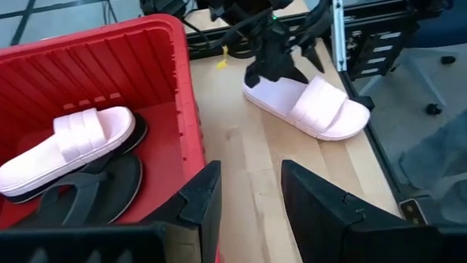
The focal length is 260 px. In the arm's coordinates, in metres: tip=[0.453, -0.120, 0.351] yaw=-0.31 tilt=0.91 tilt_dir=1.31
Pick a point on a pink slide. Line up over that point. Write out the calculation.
Pink slide: pixel (92, 131)
Going straight down, the gripper lands at: (252, 254)
Error right in the picture ≈ -0.262 m
Error up in the picture ≈ 0.182 m
Picture right, in the arm's axes = (cos(yaw), sin(yaw)) = (cos(-0.31), sin(-0.31)) = (0.952, -0.305)
Picture up, in the arm's axes = (-sin(yaw), cos(yaw)) = (0.305, 0.952)
Move = error right × picture right + error up × picture up = -0.262 × (0.952, -0.305) + 0.182 × (0.305, 0.952) = (-0.194, 0.253) m
Goal = tip + move = (0.453, -0.120) + (-0.194, 0.253) = (0.259, 0.133) m
Length of the move = √((-0.194)² + 0.253²) = 0.319 m
Lined up to begin with (within 0.02 m)? 0.319 ≥ 0.02, so no
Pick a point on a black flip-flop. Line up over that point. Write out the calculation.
Black flip-flop: pixel (138, 134)
Going straight down, the gripper lands at: (252, 254)
Error right in the picture ≈ -0.211 m
Error up in the picture ≈ 0.212 m
Picture right, in the arm's axes = (cos(yaw), sin(yaw)) = (cos(-0.31), sin(-0.31)) = (0.952, -0.305)
Picture up, in the arm's axes = (-sin(yaw), cos(yaw)) = (0.305, 0.952)
Move = error right × picture right + error up × picture up = -0.211 × (0.952, -0.305) + 0.212 × (0.305, 0.952) = (-0.136, 0.266) m
Goal = tip + move = (0.453, -0.120) + (-0.136, 0.266) = (0.317, 0.146) m
Length of the move = √((-0.136)² + 0.266²) = 0.299 m
Lined up to begin with (within 0.02 m)? 0.299 ≥ 0.02, so no
